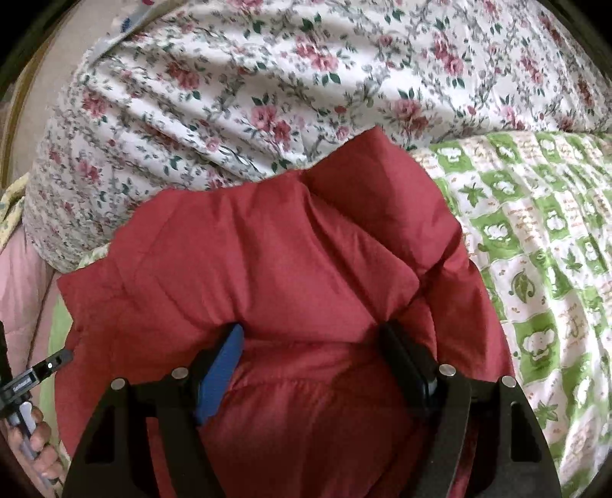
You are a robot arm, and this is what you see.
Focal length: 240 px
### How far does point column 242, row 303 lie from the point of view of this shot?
10.6 centimetres

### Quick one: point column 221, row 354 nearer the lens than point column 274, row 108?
yes

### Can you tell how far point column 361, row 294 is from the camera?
10.7 centimetres

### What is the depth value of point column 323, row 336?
10.3 centimetres

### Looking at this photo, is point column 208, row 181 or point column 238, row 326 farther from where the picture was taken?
point column 208, row 181

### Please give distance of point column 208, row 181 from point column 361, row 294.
23.6 centimetres

